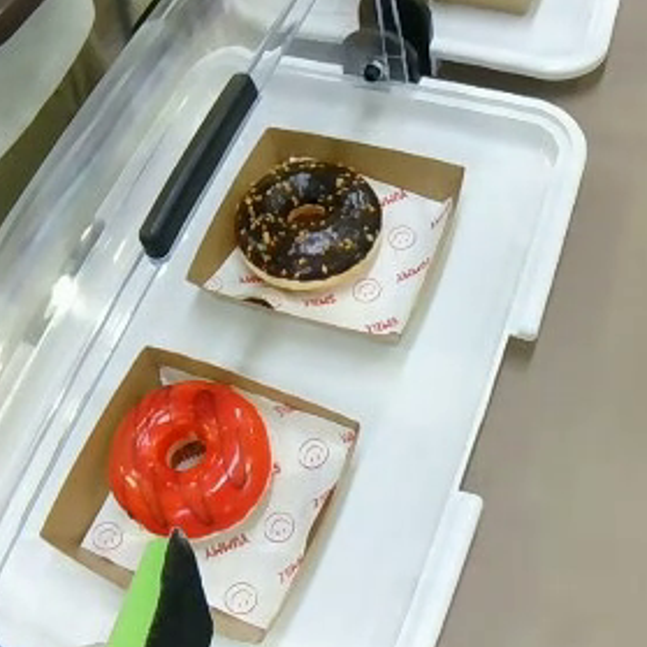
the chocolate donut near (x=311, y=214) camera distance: 52.7 cm
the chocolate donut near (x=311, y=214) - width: 9.2 cm
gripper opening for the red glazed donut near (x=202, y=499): 9.1 cm
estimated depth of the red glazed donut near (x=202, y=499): 43.0 cm
